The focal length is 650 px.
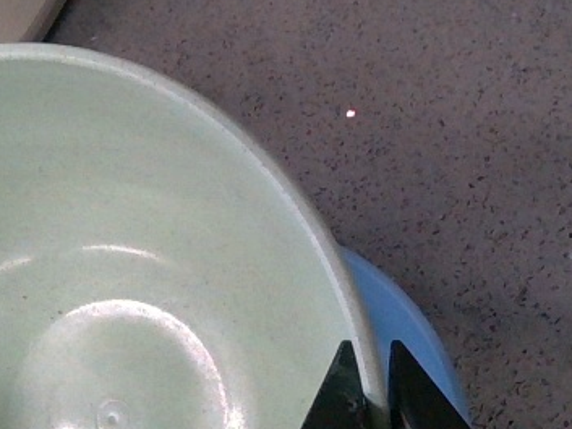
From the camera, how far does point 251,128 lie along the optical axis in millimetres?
277

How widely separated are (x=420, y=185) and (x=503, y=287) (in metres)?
0.05

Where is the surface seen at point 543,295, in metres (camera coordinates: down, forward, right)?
(0.028, 0.219, 0.088)

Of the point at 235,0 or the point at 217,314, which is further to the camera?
the point at 235,0

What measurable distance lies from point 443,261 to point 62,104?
157 millimetres

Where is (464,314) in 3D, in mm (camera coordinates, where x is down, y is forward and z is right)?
(35, 221, 62)

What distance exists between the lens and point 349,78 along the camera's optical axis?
0.28 m

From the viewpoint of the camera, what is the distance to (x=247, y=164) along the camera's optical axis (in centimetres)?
9.7

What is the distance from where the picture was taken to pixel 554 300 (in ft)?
0.71

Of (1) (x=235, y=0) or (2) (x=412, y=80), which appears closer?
(2) (x=412, y=80)

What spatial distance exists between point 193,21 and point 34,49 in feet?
0.73

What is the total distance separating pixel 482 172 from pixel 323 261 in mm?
168

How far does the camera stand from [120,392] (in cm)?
14.4

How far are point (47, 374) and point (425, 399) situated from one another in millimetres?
97

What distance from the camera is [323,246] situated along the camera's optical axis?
9.2 cm

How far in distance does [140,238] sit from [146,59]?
18.7 cm

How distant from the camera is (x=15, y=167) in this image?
131mm

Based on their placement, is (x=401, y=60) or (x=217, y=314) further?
(x=401, y=60)

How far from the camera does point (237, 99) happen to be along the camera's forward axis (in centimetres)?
28.6

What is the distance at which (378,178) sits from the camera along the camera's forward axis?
25.3 cm

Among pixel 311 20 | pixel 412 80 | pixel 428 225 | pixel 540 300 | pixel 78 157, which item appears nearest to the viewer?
pixel 78 157

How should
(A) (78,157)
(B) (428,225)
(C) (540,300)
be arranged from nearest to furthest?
(A) (78,157), (C) (540,300), (B) (428,225)

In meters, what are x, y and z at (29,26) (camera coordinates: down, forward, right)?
(-0.086, 0.297, -0.117)
